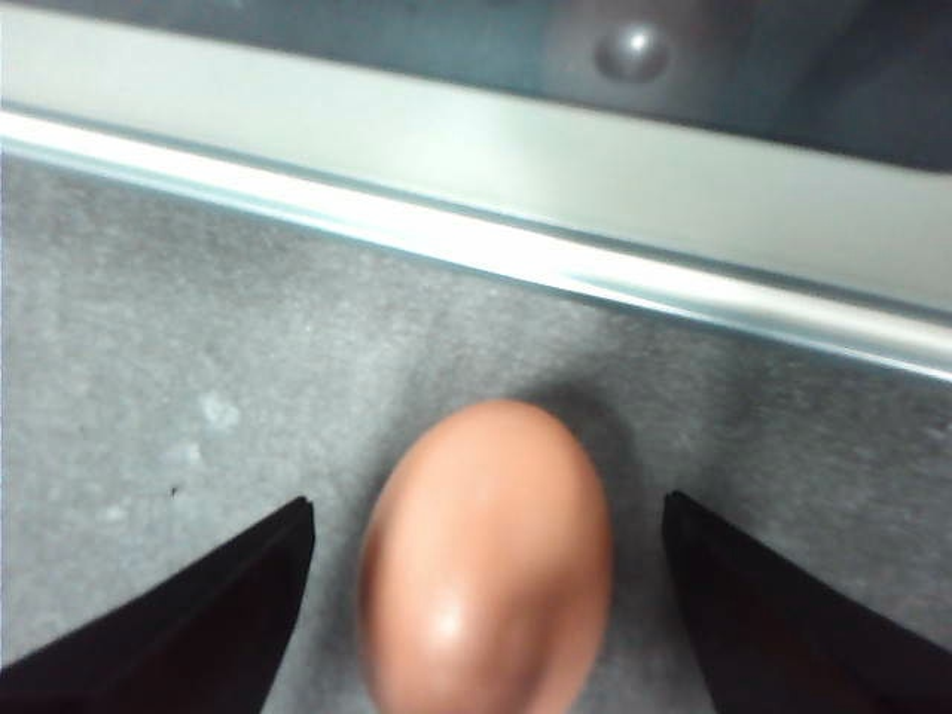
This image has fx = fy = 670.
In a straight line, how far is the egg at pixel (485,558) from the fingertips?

Straight-line range from the fingertips to the egg at pixel (485,558): 1.9 cm.

